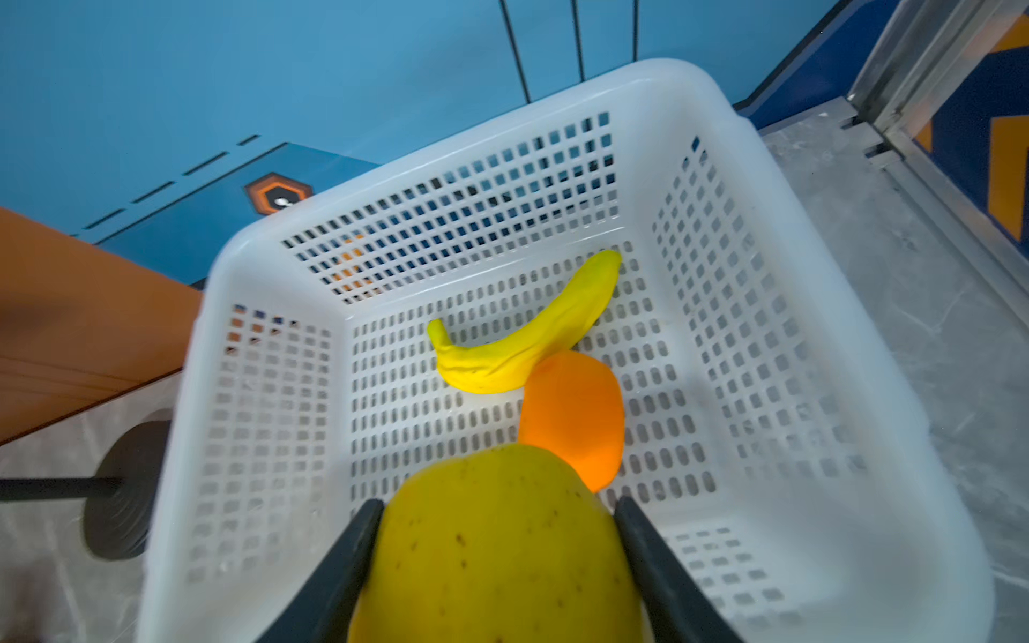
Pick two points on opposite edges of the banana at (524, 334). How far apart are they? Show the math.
True size ≈ 13.1 cm
Edge pixels: (438, 370), (610, 299)
Apparent size = √((610 - 438)² + (370 - 299)²) = 186 px
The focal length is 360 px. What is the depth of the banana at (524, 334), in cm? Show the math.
Distance = focal length · true size / apparent size = 360 · 13.1 / 186 = 25.4 cm
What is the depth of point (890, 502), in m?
0.120
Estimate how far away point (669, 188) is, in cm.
23.1
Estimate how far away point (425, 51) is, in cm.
20.4
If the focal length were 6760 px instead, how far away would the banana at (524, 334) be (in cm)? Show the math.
Distance = focal length · true size / apparent size = 6760 · 13.1 / 186 = 476.1 cm
